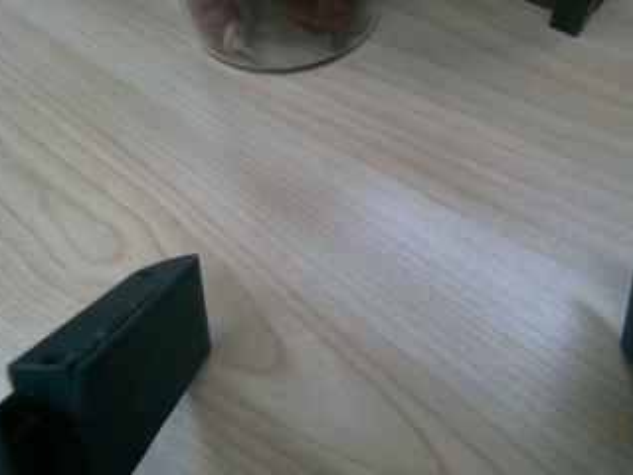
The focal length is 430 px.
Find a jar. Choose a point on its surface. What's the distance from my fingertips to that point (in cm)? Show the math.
Where the fingertips would meet: at (407, 262), depth ≈ 11.2 cm
Jar: at (264, 34), depth ≈ 12.4 cm
Forward = object depth - fingertip depth = 12.4 - 11.2 = 1.2 cm
Right of the fingertips ≈ -4.0 cm
Down from the fingertips ≈ -6.5 cm
Straight-line distance = √(forward² + right² + down²) = √(1.2² + (-4.0)² + (-6.5)²) = 7.7 cm
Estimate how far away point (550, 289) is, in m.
0.102
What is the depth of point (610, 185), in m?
0.115
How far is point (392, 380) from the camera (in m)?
0.092
